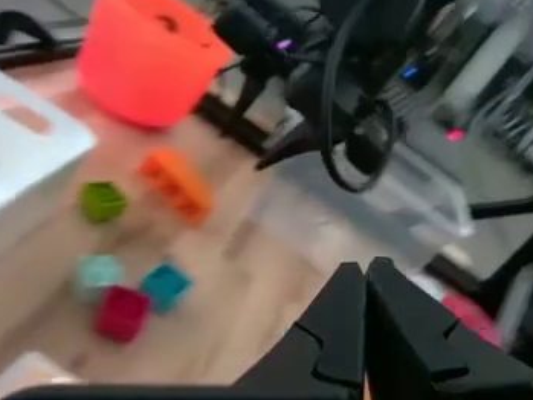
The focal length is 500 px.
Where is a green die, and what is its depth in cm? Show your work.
Location: (103, 199)
Edges: (81, 202), (125, 202)
Size in pixels = 125 - 81 = 44 px
True size: about 3.8 cm
Distance = focal length * true size / size in pixels = 500 * 3.8 / 44 = 43.2 cm
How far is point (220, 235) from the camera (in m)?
0.547
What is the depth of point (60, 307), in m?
0.359
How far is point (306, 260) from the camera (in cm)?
61.1
